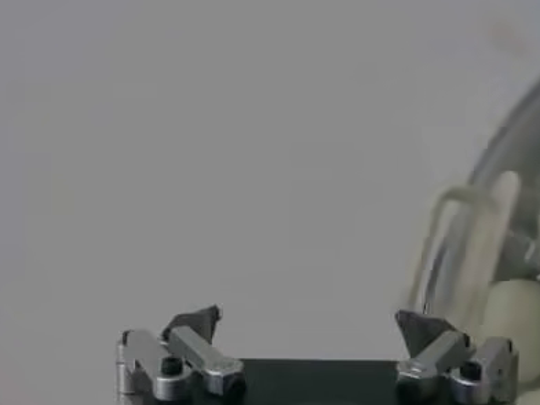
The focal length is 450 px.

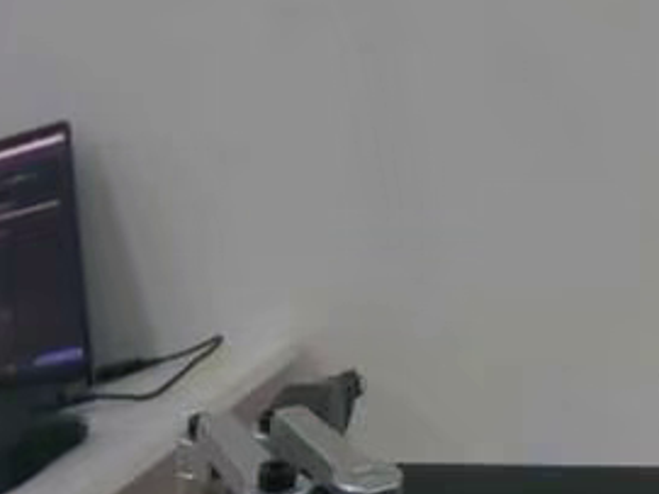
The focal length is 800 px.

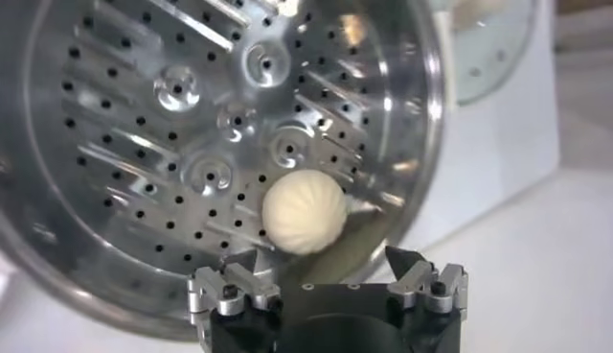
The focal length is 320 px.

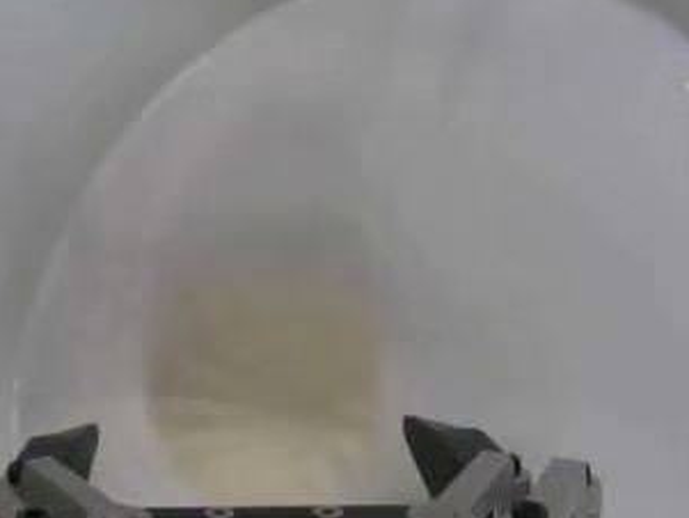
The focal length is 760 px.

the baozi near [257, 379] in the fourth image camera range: 26.3cm.
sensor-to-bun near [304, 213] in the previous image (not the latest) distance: 24.9cm.
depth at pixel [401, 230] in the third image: 27.2cm.
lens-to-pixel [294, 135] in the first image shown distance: 62.5cm.
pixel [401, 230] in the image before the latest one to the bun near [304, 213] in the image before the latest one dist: 8.9cm.
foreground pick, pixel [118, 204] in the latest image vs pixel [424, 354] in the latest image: Pixel [118, 204] in the latest image.
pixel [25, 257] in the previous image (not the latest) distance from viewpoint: 18.3cm.
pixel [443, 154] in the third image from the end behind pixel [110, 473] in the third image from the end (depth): 15.4cm.
